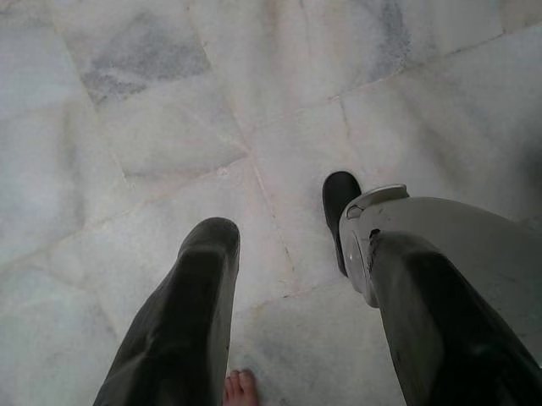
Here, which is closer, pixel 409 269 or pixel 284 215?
pixel 409 269

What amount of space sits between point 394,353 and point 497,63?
2.329ft

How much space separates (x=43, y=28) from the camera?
27.14 inches

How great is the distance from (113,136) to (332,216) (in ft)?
1.491

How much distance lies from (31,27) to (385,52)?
27.53 inches

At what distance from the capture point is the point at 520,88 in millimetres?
613

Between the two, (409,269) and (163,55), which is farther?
(163,55)

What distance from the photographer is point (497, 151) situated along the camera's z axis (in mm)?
619

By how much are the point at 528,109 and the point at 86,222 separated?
864 mm

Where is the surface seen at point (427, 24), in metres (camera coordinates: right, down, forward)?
(0.281, -0.327, 0.621)

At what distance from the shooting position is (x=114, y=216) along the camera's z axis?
688 millimetres

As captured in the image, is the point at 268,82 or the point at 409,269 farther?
the point at 268,82

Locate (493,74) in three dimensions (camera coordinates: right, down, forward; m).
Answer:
(0.398, -0.232, 0.616)

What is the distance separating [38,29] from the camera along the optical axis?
0.691 metres

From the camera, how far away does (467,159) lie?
0.623 metres

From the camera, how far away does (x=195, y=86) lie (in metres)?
0.662

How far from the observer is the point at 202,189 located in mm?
666

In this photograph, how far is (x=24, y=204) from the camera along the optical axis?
0.707m

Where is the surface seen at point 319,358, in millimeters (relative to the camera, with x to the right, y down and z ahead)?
(90, 297, 659)

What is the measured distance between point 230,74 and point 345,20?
23.3 centimetres

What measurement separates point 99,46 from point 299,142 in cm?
44.1
